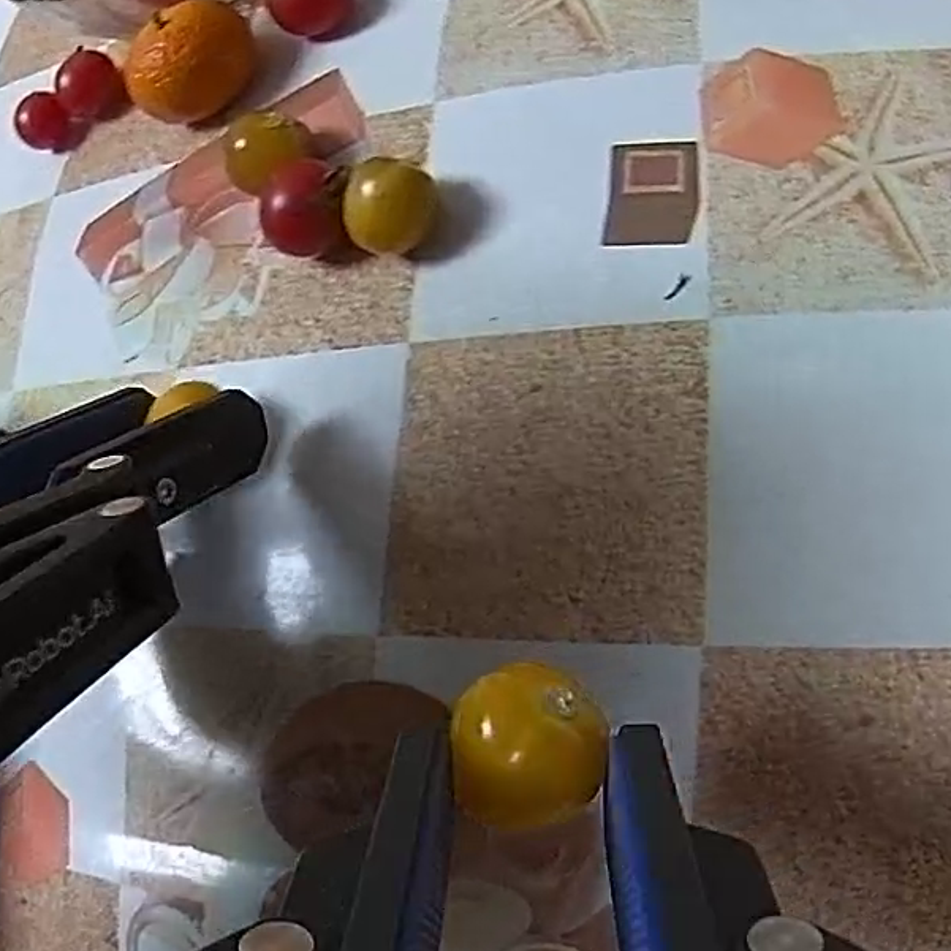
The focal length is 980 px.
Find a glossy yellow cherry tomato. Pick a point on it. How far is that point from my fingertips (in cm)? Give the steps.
Where the fingertips would meet: at (530, 784), depth: about 12.9 cm
Glossy yellow cherry tomato: at (532, 746), depth: about 11.8 cm
Ahead = object depth - fingertip depth = 11.8 - 12.9 = -1.1 cm
Right of the fingertips: about 0.0 cm
Down from the fingertips: about -0.8 cm
Straight-line distance = sqrt(ahead^2 + right^2 + down^2) = sqrt((-1.1)^2 + 0.0^2 + (-0.8)^2) = 1.4 cm
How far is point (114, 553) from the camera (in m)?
0.125
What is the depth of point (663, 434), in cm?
18.5
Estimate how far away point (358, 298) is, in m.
0.217
